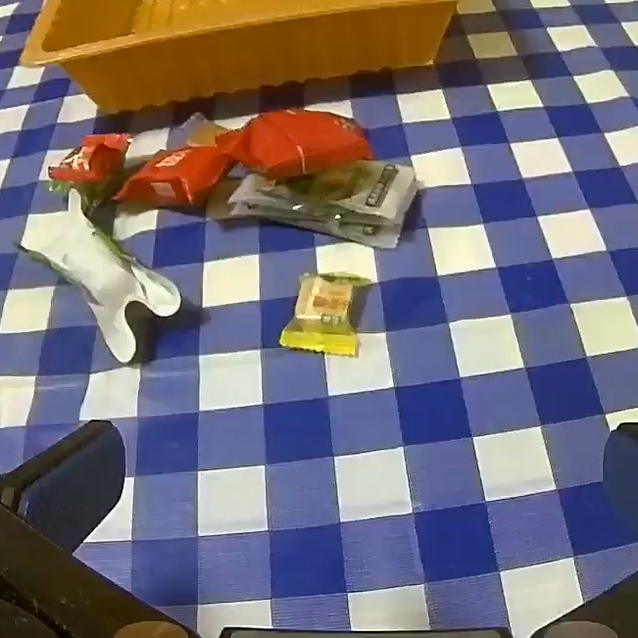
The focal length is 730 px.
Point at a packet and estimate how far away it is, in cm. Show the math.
Pixel: (319, 328)
Edge pixels: (318, 352), (330, 273)
Span in the image = √((330 − 318)² + (352 − 273)²) = 80 px
Actual span ≈ 3.6 cm
Depth = focal length × actual span / span in the image = 730 × 3.6 / 80 = 32.9 cm
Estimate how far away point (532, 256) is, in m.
0.34
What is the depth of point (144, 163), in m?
0.38
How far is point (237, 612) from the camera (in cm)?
23.8
